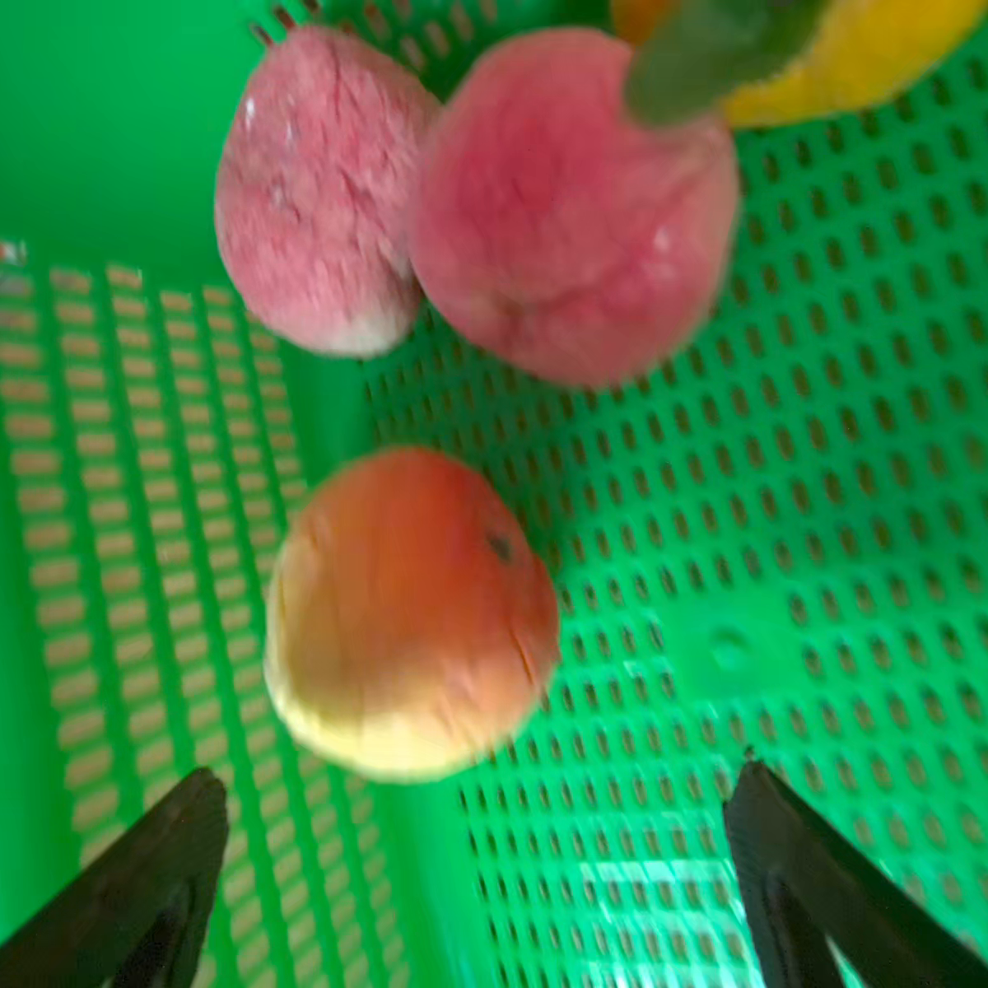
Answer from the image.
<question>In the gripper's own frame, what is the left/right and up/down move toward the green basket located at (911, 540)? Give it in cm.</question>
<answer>right: 9.1 centimeters, up: 2.5 centimeters</answer>
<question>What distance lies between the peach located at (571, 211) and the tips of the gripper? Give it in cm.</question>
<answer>9.4 centimeters</answer>
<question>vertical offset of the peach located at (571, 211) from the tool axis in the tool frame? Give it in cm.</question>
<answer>up: 8.4 centimeters</answer>
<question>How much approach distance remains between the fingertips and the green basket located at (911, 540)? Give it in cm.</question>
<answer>3.8 centimeters</answer>
